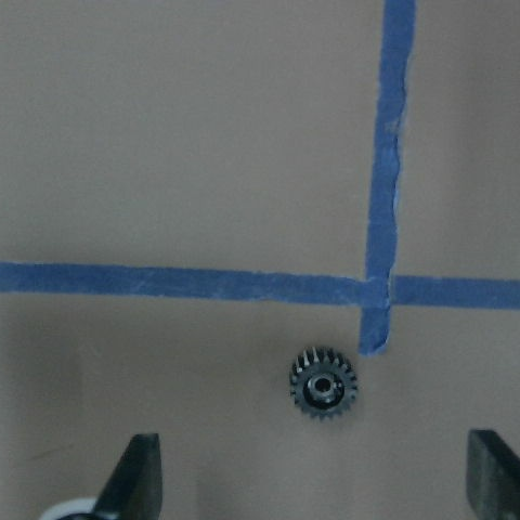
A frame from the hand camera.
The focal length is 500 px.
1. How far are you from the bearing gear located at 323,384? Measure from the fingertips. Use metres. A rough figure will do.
Something like 0.02 m.
